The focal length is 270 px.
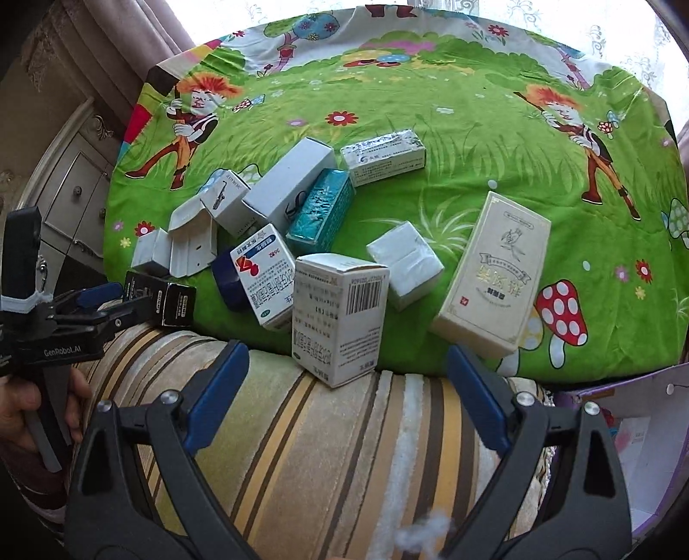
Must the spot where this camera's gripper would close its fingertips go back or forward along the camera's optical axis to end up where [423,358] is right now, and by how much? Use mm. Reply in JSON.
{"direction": "forward", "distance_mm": 45}

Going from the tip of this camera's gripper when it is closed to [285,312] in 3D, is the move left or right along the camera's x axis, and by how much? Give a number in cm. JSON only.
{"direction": "left", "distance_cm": 4.2}

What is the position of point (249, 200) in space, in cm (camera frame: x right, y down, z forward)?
(-8.1, -5.5, 20.0)

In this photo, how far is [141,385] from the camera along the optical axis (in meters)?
0.135

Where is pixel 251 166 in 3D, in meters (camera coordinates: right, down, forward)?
(-0.114, -0.118, 0.278)

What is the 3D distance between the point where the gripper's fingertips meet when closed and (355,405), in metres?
0.040

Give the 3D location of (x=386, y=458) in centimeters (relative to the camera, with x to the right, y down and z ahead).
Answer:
(1.8, 9.2, 10.2)

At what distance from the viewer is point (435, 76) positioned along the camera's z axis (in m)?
0.303

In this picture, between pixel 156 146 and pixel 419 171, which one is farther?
pixel 156 146

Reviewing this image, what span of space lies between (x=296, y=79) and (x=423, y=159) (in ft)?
0.984

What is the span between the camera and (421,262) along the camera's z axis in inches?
6.06

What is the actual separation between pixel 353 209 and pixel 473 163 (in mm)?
130

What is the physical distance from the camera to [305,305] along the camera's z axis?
0.147m

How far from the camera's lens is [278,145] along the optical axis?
0.931 feet

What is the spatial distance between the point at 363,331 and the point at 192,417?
4.04 inches

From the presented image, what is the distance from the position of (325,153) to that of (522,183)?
19.1 cm

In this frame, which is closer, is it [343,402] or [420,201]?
[343,402]

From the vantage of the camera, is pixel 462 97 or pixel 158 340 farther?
pixel 462 97

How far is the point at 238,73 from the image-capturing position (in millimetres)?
391

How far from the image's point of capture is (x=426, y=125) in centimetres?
25.8

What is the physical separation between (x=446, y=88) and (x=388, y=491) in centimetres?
41.9

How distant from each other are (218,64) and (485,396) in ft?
2.015

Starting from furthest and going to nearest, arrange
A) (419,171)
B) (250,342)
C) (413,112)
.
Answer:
(413,112)
(419,171)
(250,342)

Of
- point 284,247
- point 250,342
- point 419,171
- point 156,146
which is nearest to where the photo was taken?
point 284,247

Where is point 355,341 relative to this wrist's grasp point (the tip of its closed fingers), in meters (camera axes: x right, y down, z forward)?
(0.003, 0.005, 0.015)

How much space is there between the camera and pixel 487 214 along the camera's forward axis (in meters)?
0.151

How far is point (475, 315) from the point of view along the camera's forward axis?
131 mm
